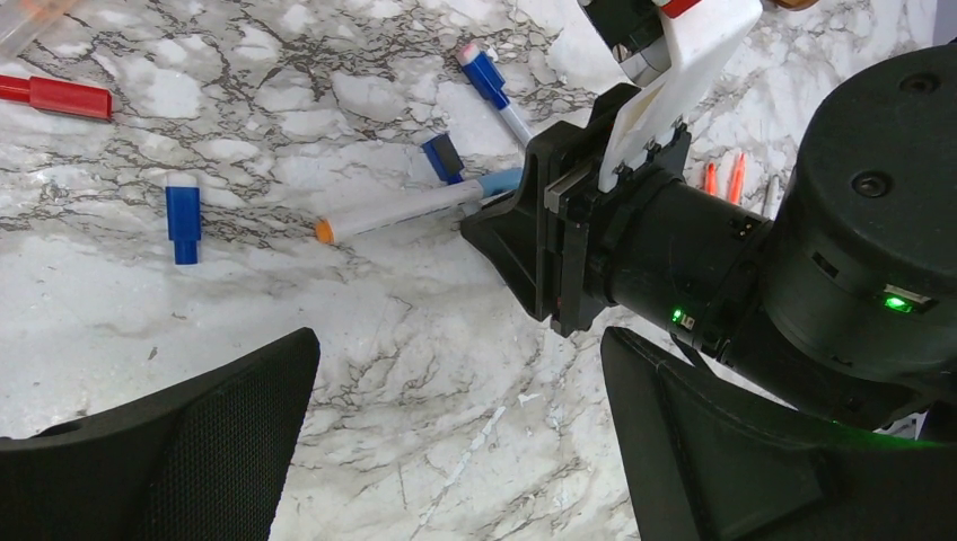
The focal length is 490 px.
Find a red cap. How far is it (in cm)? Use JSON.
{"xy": [58, 96], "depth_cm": 18.6}
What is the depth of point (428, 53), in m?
0.27
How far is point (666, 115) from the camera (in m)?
0.17
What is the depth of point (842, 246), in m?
0.10
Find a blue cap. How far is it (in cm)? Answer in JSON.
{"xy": [181, 196], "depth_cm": 21.1}
